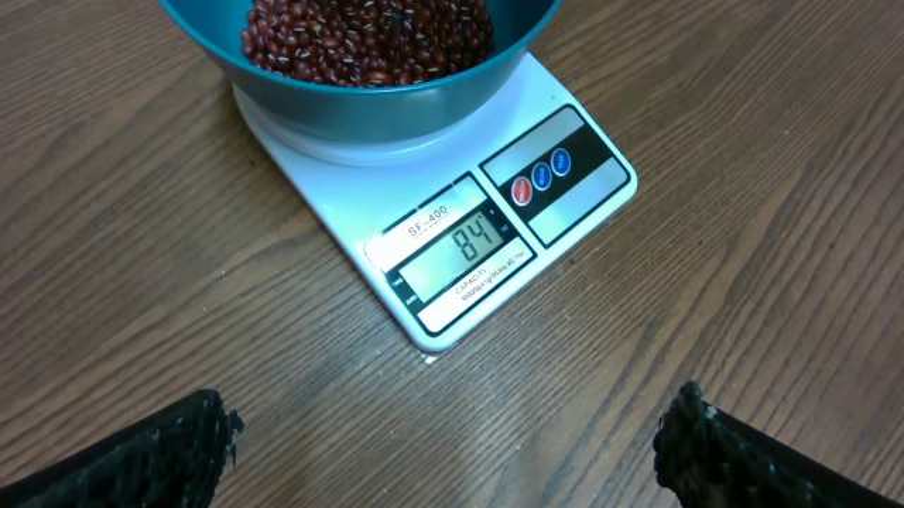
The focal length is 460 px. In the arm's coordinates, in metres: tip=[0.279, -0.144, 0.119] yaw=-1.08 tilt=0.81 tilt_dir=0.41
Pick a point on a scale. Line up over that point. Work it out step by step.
Scale: at (454, 209)
Going straight down, the gripper lands at: (430, 419)
Error right in the image ≈ 0.009 m
Error up in the image ≈ 0.098 m
Image right, in the arm's axes = (cos(yaw), sin(yaw)) = (cos(-1.08), sin(-1.08)) = (0.471, -0.882)
Image up, in the arm's axes = (-sin(yaw), cos(yaw)) = (0.882, 0.471)
Move = error right · image right + error up · image up = 0.009 · (0.471, -0.882) + 0.098 · (0.882, 0.471) = (0.091, 0.038) m
Goal = tip + move = (0.279, -0.144) + (0.091, 0.038) = (0.370, -0.106) m
Distance to move = √(0.091² + 0.038²) = 0.099 m
Lined up before moving (within 0.02 m)? 0.099 ≥ 0.02, so no
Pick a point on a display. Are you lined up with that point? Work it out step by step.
Display: at (466, 244)
Going straight down, the gripper lands at: (430, 419)
Error right in the image ≈ 0.016 m
Error up in the image ≈ 0.081 m
Image right, in the arm's axes = (cos(yaw), sin(yaw)) = (cos(-1.08), sin(-1.08)) = (0.471, -0.882)
Image up, in the arm's axes = (-sin(yaw), cos(yaw)) = (0.882, 0.471)
Move = error right · image right + error up · image up = 0.016 · (0.471, -0.882) + 0.081 · (0.882, 0.471) = (0.079, 0.024) m
Goal = tip + move = (0.279, -0.144) + (0.079, 0.024) = (0.358, -0.120) m
Distance to move = √(0.079² + 0.024²) = 0.083 m
Lined up (within 0.02 m)? 0.083 ≥ 0.02, so no
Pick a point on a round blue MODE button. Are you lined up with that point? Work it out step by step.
Round blue MODE button: at (560, 155)
Going straight down, the gripper lands at: (430, 419)
Error right in the image ≈ 0.066 m
Error up in the image ≈ 0.132 m
Image right, in the arm's axes = (cos(yaw), sin(yaw)) = (cos(-1.08), sin(-1.08)) = (0.471, -0.882)
Image up, in the arm's axes = (-sin(yaw), cos(yaw)) = (0.882, 0.471)
Move = error right · image right + error up · image up = 0.066 · (0.471, -0.882) + 0.132 · (0.882, 0.471) = (0.148, 0.004) m
Goal = tip + move = (0.279, -0.144) + (0.148, 0.004) = (0.427, -0.140) m
Distance to move = √(0.148² + 0.004²) = 0.148 m
Lined up (within 0.02 m)? 0.148 ≥ 0.02, so no
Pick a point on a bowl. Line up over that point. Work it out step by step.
Bowl: at (393, 113)
Going straight down, the gripper lands at: (430, 419)
Error right in the image ≈ -0.019 m
Error up in the image ≈ 0.105 m
Image right, in the arm's axes = (cos(yaw), sin(yaw)) = (cos(-1.08), sin(-1.08)) = (0.471, -0.882)
Image up, in the arm's axes = (-sin(yaw), cos(yaw)) = (0.882, 0.471)
Move = error right · image right + error up · image up = -0.019 · (0.471, -0.882) + 0.105 · (0.882, 0.471) = (0.084, 0.066) m
Goal = tip + move = (0.279, -0.144) + (0.084, 0.066) = (0.363, -0.078) m
Distance to move = √(0.084² + 0.066²) = 0.107 m
Lined up before moving (within 0.02 m)? 0.107 ≥ 0.02, so no
